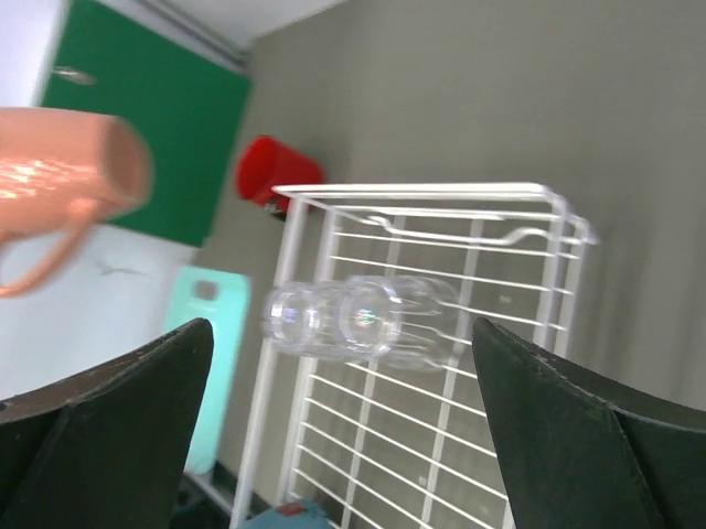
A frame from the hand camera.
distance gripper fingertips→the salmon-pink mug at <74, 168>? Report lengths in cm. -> 17.6 cm.
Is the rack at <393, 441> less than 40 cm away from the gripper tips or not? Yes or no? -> Yes.
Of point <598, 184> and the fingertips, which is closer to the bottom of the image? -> The fingertips.
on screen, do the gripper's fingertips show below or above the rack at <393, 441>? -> Above.
